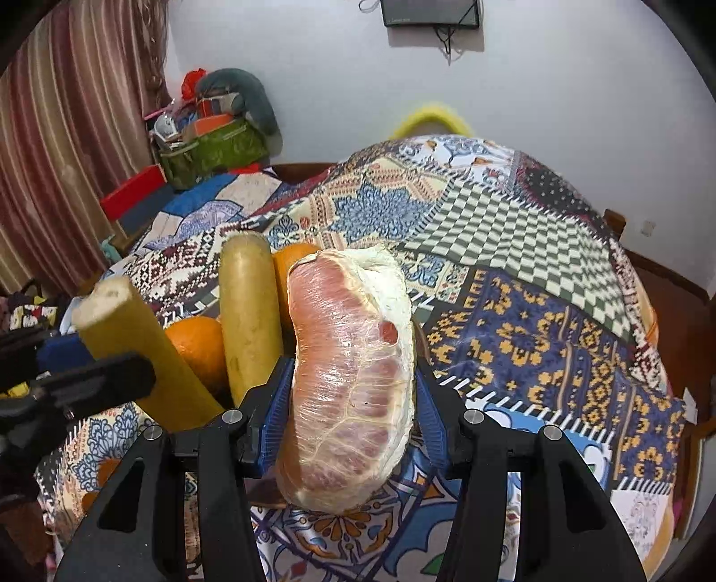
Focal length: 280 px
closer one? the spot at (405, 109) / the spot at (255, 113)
The nearer one is the spot at (405, 109).
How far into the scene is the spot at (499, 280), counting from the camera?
Maybe 0.207 m.
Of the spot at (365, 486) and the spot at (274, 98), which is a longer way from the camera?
The spot at (274, 98) is farther.
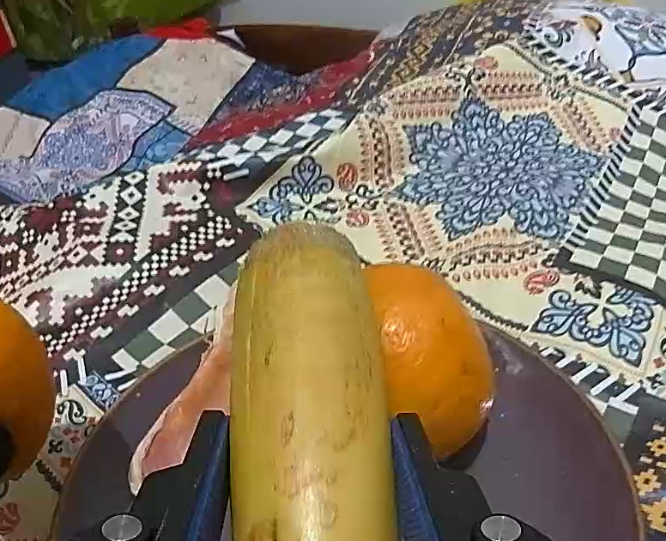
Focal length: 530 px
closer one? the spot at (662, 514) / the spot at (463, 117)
The nearer one is the spot at (662, 514).
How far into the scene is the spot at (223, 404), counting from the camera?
Maybe 0.175 m.
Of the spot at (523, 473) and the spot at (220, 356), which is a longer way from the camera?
The spot at (220, 356) is farther.
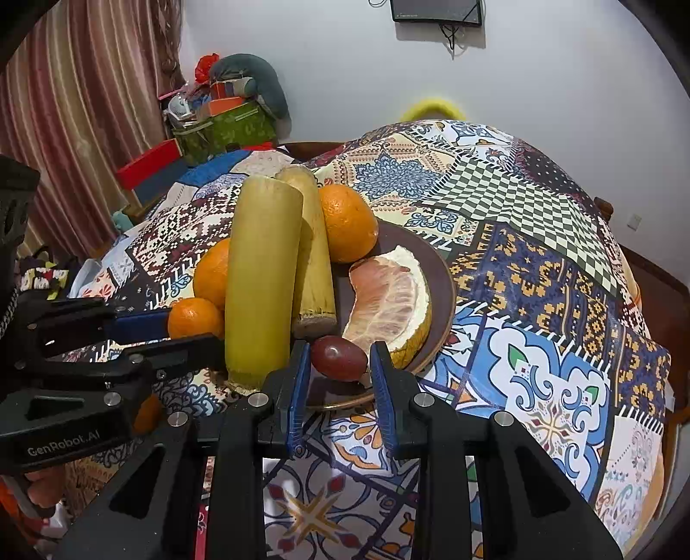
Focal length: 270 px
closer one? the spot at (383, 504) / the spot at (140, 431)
The nearer one is the spot at (383, 504).
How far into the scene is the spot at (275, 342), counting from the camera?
Maybe 0.127 m.
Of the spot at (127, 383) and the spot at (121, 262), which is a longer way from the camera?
The spot at (121, 262) is farther.
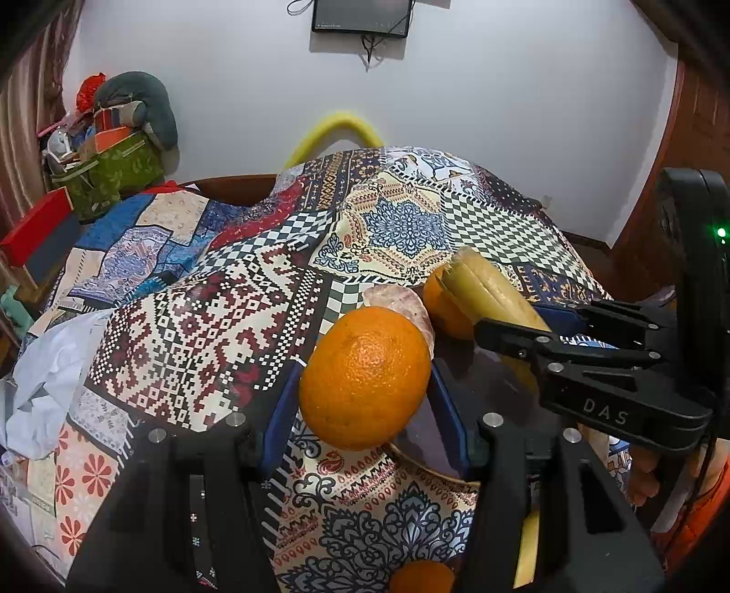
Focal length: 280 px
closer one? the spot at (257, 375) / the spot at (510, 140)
The nearer one is the spot at (257, 375).
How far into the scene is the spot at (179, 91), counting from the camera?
Maybe 0.859 m.
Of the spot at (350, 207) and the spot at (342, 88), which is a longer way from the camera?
The spot at (342, 88) is farther.
